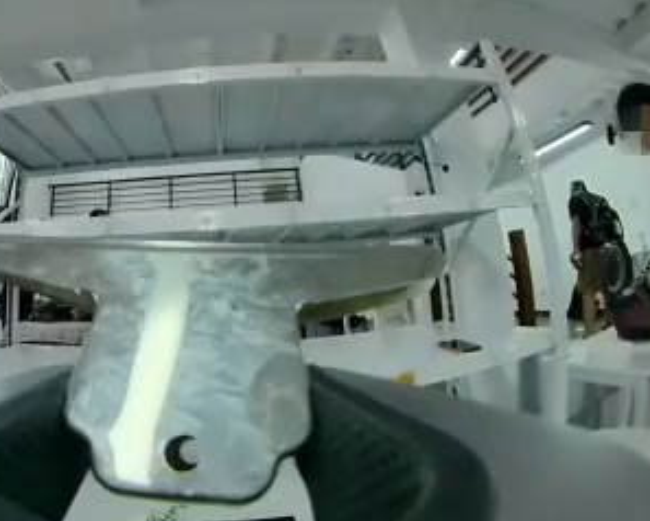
Input: What's the range from the camera to the surface at 202,473? Round it.
Output: about 0.07 metres
Input: what depth is the surface at 257,123 at
Round it.
Output: about 1.17 metres
Input: What's the distance to the surface at 136,82 from the camera position? Round it.
Output: about 0.72 metres
Input: Does the surface at 22,226 or the surface at 460,230 sit farther from the camera?
Output: the surface at 460,230
Input: Checking: how far is the surface at 84,22 from the surface at 460,230? Round it.
Output: about 2.16 metres
Input: Camera-to-surface at 84,22 range? Round it.
Output: about 1.12 metres
